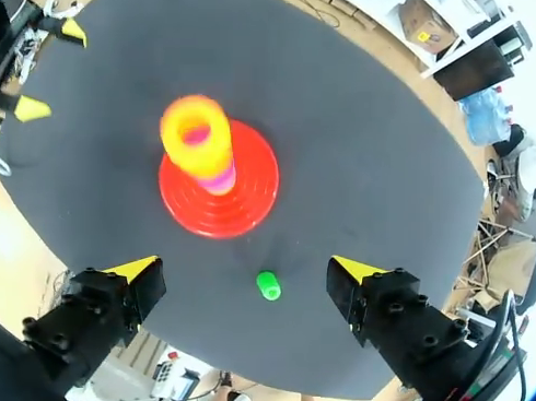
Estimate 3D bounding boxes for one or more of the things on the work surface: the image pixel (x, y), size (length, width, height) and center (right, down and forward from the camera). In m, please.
- green cylinder: [268, 285], [0.030, 0.027, 0.054], [0.002, 0.118, 0.317] m

